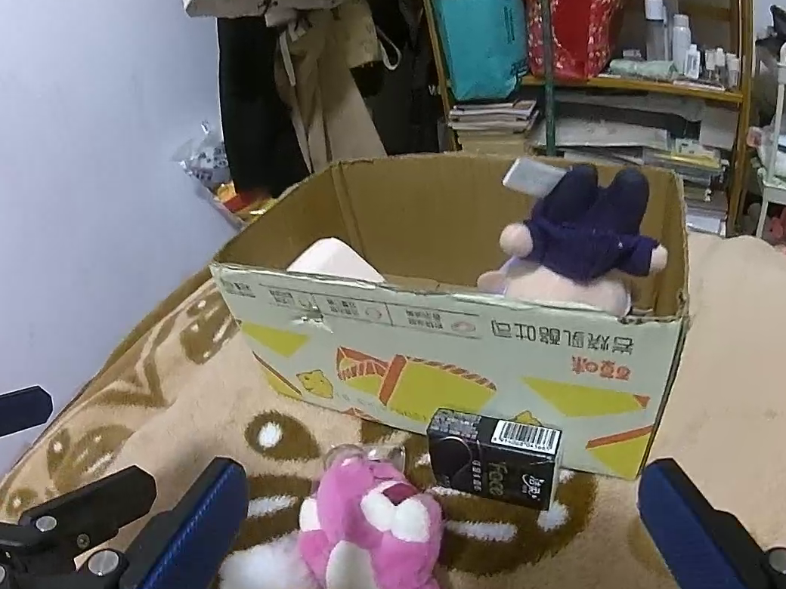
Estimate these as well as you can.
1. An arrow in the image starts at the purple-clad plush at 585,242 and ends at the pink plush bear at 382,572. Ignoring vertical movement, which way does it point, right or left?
left
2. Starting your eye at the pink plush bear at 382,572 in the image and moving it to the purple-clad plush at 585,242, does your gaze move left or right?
right
